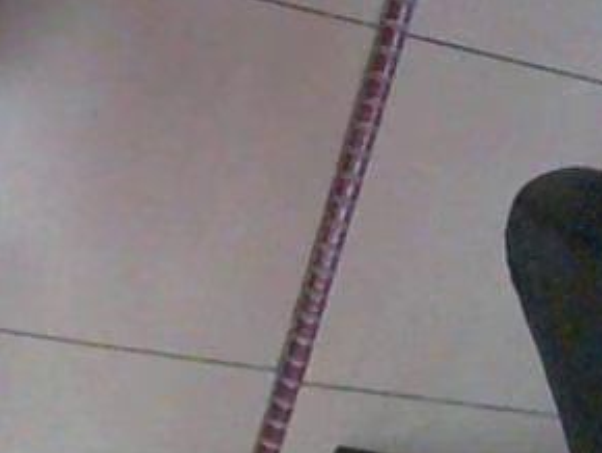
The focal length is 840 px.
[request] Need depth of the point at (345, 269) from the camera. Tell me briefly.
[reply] About 69.5 cm from the camera.
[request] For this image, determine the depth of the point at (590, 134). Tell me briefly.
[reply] 71.6 cm.
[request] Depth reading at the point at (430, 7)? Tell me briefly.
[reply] About 63.7 cm from the camera.
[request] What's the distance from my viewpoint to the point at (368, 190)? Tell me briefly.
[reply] 67.7 cm from the camera.
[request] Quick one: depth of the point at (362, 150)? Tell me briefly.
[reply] It's roughly 66.1 cm from the lens.
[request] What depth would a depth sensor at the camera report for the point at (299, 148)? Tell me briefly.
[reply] Looks like 64.8 cm.
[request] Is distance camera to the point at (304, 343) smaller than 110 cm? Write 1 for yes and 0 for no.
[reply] 1
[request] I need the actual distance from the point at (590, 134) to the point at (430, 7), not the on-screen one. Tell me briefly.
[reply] Looks like 17.9 cm.
